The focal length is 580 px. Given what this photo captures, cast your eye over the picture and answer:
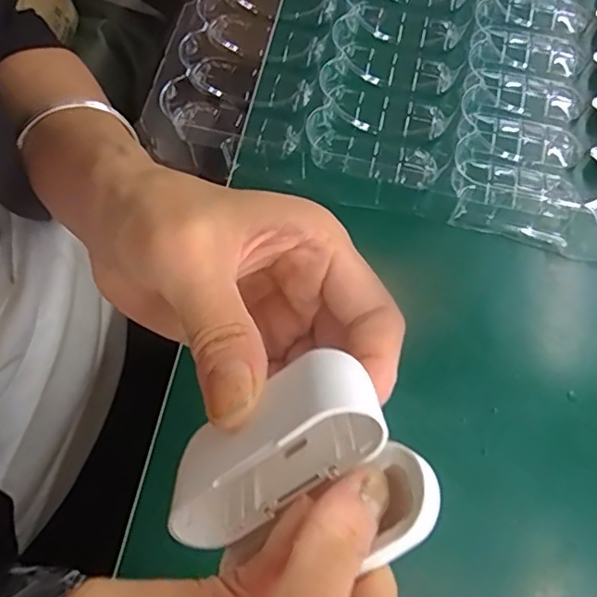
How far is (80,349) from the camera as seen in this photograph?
0.378m

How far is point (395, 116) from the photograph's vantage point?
310 millimetres

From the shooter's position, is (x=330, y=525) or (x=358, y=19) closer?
(x=330, y=525)

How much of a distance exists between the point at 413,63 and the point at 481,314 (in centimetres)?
20.7

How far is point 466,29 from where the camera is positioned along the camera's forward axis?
12.59 inches

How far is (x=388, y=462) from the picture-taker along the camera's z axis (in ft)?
0.518

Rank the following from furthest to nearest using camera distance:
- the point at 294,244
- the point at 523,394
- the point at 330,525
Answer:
the point at 523,394
the point at 294,244
the point at 330,525

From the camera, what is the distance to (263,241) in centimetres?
19.7

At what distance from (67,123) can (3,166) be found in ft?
0.128

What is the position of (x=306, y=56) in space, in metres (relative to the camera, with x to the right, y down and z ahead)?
(0.005, -0.140, 0.321)

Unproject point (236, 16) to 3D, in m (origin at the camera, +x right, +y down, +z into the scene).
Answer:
(-0.036, -0.166, 0.325)

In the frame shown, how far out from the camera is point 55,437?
14.50 inches

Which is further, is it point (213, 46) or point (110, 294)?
point (213, 46)

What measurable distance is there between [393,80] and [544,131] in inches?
3.51

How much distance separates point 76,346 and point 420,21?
0.287 metres

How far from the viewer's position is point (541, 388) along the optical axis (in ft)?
1.398

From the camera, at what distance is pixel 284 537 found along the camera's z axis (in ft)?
0.513

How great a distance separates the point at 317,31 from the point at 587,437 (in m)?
0.324

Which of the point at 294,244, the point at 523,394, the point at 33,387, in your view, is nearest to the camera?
the point at 294,244

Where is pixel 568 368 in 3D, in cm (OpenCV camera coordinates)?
(18.9, 4.7, 40.7)

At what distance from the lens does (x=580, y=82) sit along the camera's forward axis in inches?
12.39

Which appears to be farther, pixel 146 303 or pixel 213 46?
pixel 213 46

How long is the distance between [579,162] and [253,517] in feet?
0.813
